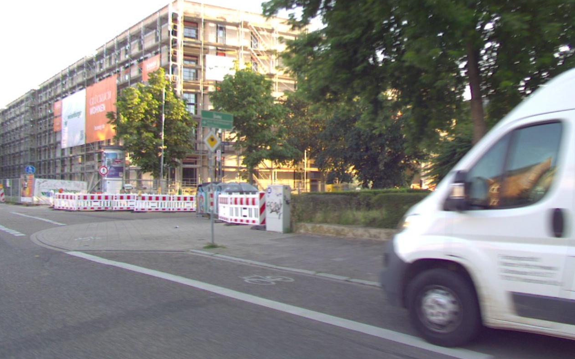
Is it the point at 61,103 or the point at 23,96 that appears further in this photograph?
the point at 23,96

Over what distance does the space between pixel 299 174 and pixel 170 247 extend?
27454mm

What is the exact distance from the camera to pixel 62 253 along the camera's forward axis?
10.4 meters

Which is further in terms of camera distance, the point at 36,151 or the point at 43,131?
the point at 36,151

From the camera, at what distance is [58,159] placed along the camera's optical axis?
6032 cm

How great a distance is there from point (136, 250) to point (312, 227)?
497cm

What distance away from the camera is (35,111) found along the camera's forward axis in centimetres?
6910

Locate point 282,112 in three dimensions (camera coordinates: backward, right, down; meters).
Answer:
(-24.70, -0.21, -3.55)

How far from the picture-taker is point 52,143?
66875 mm

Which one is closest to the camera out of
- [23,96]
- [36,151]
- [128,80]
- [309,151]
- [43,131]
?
[309,151]

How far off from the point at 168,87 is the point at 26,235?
2151 centimetres

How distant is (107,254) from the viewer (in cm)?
1011

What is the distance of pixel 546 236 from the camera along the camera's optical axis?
333cm

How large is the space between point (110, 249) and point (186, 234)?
3.25m

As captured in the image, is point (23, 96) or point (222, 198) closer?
point (222, 198)

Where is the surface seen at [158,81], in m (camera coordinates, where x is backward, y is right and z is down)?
(-32.97, -8.98, -6.68)

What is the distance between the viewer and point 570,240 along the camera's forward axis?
3.20 meters

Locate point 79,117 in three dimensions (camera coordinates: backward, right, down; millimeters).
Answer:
(-53956, -23412, -6881)

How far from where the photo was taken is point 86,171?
5619 centimetres

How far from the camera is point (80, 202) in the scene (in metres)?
29.7

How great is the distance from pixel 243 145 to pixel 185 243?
12551 mm

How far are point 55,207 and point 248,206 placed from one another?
2015cm

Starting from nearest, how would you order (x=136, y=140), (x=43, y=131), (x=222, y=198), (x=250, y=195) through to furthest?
(x=250, y=195) < (x=222, y=198) < (x=136, y=140) < (x=43, y=131)
